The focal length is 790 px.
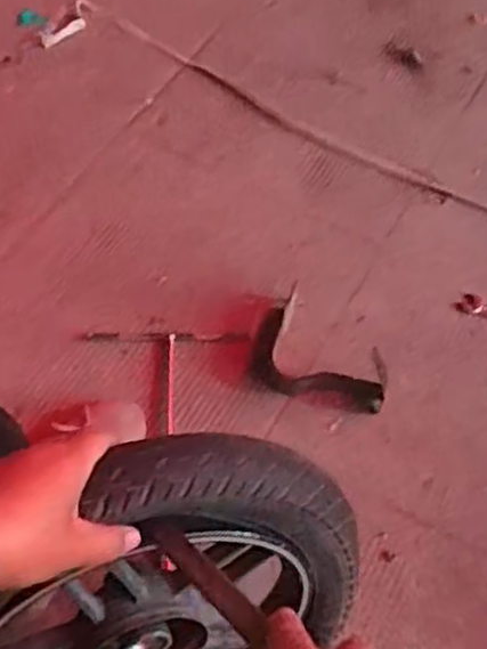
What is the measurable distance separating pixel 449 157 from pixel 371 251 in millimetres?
192

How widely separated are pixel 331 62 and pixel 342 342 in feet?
1.581

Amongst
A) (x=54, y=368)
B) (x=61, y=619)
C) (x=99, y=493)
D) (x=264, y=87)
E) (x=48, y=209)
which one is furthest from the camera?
(x=264, y=87)

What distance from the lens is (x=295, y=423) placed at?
0.869 m

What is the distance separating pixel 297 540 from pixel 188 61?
0.823 metres

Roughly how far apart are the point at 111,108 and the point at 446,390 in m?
0.619

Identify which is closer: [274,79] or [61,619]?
[61,619]

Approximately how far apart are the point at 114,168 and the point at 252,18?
36.5 centimetres

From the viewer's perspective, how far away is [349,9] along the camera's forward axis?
1226 millimetres

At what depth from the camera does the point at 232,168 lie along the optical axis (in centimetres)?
108.9

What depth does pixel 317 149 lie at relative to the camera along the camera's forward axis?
1.109 meters

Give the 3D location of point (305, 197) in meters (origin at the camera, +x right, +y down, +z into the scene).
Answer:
(0.082, -0.169, 1.057)

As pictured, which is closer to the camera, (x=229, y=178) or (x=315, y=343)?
(x=315, y=343)

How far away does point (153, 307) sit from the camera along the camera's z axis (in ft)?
3.144

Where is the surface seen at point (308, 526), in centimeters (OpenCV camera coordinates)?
(4.7, 14.6, 57.5)

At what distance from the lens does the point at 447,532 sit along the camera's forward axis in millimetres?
816

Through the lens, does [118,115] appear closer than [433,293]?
No

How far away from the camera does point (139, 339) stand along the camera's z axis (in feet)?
3.070

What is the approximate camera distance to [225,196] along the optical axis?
1.063 metres

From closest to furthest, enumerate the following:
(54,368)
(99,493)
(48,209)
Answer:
1. (99,493)
2. (54,368)
3. (48,209)

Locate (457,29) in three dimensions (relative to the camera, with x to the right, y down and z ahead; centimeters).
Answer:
(33.0, -45.4, 120.4)

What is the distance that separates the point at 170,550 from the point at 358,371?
17.15 inches

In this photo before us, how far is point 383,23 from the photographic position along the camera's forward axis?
119.9 cm
